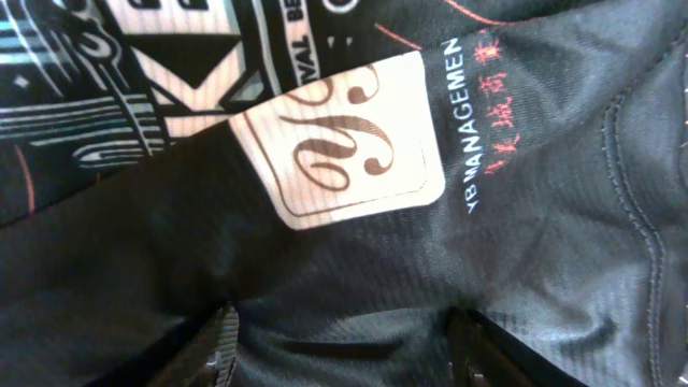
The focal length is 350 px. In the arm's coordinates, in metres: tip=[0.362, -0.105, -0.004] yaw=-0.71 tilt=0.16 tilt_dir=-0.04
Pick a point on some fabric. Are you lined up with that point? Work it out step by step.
Fabric: pixel (545, 243)
Spot straight below the gripper: (342, 318)
Error right in the picture ≈ 0.060 m
Error up in the picture ≈ 0.016 m
Picture right, in the arm's axes = (cos(yaw), sin(yaw)) = (cos(-0.71), sin(-0.71)) = (0.758, -0.652)
Picture up, in the arm's axes = (-sin(yaw), cos(yaw)) = (0.652, 0.758)
Move = error right × picture right + error up × picture up = 0.060 × (0.758, -0.652) + 0.016 × (0.652, 0.758) = (0.056, -0.027) m
New position = tip + move = (0.362, -0.105) + (0.056, -0.027) = (0.418, -0.132) m
Distance to move = √(0.056² + (-0.027)²) = 0.062 m
Lined up (within 0.02 m)? 0.062 ≥ 0.02, so no
